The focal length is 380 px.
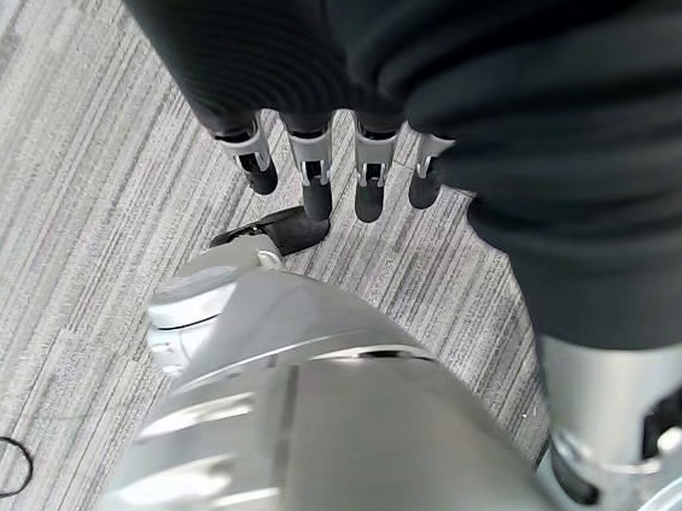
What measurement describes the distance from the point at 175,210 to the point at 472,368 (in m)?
0.491

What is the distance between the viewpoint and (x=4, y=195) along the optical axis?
54.2cm

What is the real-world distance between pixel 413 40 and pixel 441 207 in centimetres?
52.2

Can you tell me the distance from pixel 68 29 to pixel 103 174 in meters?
0.211

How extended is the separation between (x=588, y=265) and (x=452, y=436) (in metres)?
0.059

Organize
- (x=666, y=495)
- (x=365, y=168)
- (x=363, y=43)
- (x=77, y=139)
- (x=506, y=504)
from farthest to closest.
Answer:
(x=77, y=139) → (x=666, y=495) → (x=365, y=168) → (x=506, y=504) → (x=363, y=43)

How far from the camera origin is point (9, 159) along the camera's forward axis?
545 millimetres

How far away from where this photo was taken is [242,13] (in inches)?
2.61

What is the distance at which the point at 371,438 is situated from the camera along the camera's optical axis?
0.309ft

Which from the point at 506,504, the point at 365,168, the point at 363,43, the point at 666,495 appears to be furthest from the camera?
the point at 666,495

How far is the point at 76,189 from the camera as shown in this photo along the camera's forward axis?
548mm

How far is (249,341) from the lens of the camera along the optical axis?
0.153 metres

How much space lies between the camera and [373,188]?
17.3 centimetres

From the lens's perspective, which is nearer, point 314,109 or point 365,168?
point 314,109

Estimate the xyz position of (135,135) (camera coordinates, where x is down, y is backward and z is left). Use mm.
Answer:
(-170, -554, 290)

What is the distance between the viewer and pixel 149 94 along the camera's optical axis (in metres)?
0.556

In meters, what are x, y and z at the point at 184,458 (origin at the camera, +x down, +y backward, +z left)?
(0.056, -0.105, 0.043)

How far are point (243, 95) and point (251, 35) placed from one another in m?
0.021

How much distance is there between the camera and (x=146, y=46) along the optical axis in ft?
1.846

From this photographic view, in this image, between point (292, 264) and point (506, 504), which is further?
point (292, 264)

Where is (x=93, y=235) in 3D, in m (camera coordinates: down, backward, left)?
(-0.027, -0.548, 0.347)

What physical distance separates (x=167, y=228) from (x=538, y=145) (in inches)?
22.51

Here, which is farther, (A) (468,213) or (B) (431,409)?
(B) (431,409)
